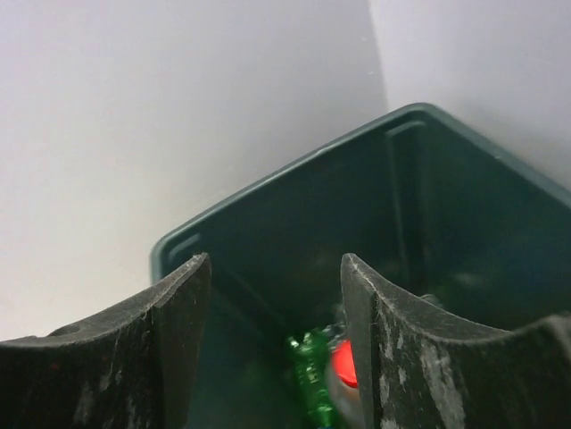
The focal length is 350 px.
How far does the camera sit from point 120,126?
353 mm

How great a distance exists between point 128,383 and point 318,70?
0.407 metres

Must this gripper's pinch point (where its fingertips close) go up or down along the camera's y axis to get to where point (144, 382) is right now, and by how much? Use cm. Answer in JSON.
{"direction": "down", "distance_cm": 1.9}

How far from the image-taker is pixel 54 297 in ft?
1.398

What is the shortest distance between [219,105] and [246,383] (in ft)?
0.980

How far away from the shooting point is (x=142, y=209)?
41.4 cm

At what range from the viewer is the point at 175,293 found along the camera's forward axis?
10.3 centimetres

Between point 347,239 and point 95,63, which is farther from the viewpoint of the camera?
point 347,239

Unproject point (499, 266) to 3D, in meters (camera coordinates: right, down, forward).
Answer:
(0.199, 0.047, 0.327)

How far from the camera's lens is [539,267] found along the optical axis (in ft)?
0.912

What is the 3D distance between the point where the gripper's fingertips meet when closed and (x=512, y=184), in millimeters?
222

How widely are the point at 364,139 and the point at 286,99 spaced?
11.5 cm

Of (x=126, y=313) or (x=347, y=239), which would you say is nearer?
(x=126, y=313)

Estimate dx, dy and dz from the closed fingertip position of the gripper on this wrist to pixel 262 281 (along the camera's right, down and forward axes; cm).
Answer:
(-2.5, 5.9, 28.0)

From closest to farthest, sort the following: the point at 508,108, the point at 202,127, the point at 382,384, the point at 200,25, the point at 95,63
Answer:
1. the point at 382,384
2. the point at 508,108
3. the point at 95,63
4. the point at 200,25
5. the point at 202,127

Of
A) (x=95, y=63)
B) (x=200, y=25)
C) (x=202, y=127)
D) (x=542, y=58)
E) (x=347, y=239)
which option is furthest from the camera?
(x=347, y=239)

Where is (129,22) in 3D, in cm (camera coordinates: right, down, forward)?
(-14.1, -17.3, 30.8)

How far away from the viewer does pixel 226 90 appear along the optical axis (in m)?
0.381

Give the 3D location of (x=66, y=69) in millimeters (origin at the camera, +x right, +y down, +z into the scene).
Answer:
(-197, -131, 306)

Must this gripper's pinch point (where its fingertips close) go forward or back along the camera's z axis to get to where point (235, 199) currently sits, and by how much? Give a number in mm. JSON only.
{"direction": "forward", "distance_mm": 202}

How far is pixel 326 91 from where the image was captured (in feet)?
1.426

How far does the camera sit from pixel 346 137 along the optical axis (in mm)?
363

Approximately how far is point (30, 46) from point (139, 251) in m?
0.244

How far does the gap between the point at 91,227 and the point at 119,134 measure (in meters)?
0.118

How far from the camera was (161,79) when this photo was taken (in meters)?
0.346

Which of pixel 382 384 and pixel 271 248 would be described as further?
pixel 271 248

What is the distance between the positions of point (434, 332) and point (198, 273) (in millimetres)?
85
